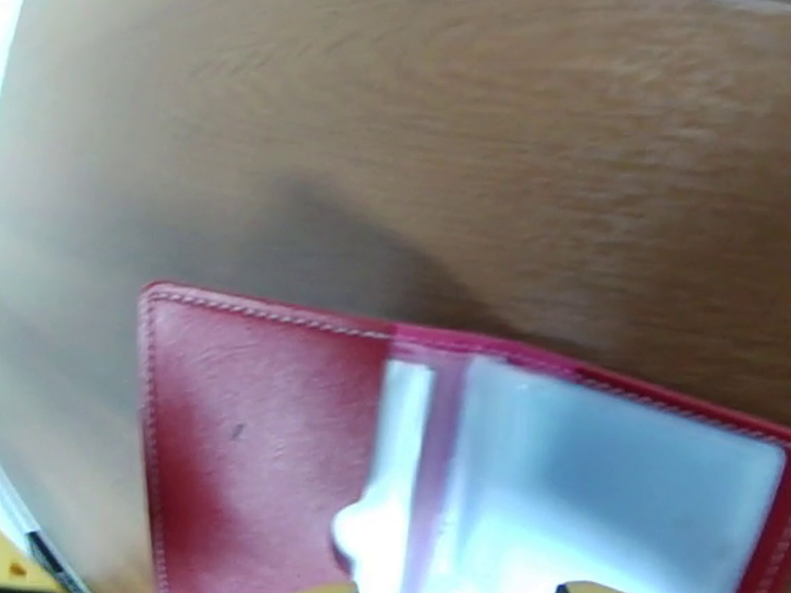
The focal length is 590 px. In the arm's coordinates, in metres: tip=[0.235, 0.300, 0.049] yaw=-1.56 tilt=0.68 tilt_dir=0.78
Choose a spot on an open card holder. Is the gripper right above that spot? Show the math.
Open card holder: pixel (255, 437)
Where the gripper would land: (578, 510)
Gap right in the picture ≈ -0.062 m
Gap up in the picture ≈ 0.018 m
Picture right, in the arm's axes = (cos(yaw), sin(yaw)) = (cos(-1.56), sin(-1.56)) = (0.011, -1.000)
Picture up, in the arm's axes = (-sin(yaw), cos(yaw)) = (1.000, 0.011)
Move = gap right × picture right + gap up × picture up = -0.062 × (0.011, -1.000) + 0.018 × (1.000, 0.011) = (0.017, 0.062) m
Goal = tip + move = (0.235, 0.300) + (0.017, 0.062) = (0.252, 0.362) m
Distance to move = √(0.017² + 0.062²) = 0.064 m
Lined up (within 0.02 m)? 0.064 ≥ 0.02, so no
